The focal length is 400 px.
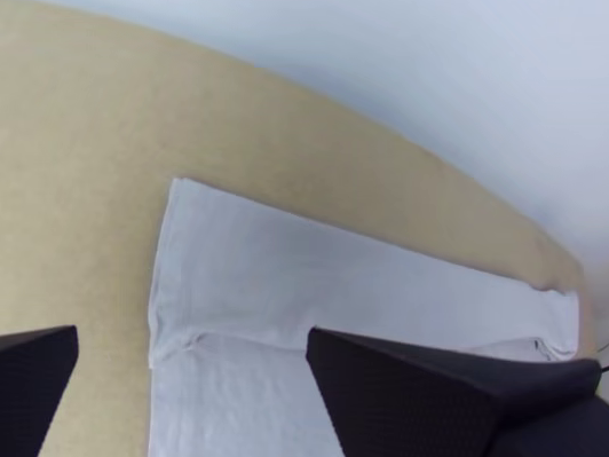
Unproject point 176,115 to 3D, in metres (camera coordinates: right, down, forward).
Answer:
(-0.099, -0.092, 0.296)

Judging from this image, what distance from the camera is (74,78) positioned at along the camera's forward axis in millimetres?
258

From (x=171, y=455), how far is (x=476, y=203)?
19.04 inches

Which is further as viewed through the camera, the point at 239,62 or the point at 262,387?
the point at 239,62

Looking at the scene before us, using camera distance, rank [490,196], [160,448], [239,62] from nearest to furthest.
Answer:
[160,448] → [239,62] → [490,196]

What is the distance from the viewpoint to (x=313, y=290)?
0.971ft

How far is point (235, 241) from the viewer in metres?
0.276

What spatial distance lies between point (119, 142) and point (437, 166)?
0.388m

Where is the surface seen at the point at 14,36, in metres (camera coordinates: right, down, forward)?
(-0.234, -0.173, 0.242)

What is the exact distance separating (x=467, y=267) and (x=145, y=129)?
0.370 m

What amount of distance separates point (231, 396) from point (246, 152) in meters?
0.189

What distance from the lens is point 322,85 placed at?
43.0 cm

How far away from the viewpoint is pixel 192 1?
0.322 metres

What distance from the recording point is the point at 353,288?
12.60 inches

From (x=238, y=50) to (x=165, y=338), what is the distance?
0.300m

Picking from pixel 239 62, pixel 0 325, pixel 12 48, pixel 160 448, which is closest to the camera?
pixel 0 325

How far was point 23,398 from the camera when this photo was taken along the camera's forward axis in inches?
2.39

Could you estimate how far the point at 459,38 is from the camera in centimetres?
37.2

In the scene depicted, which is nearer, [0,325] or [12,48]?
[0,325]

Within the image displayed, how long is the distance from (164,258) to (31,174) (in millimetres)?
106

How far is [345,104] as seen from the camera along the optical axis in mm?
458

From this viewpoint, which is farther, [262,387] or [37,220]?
[262,387]

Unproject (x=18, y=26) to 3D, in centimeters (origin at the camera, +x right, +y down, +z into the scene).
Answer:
(-23.6, -18.6, 24.7)
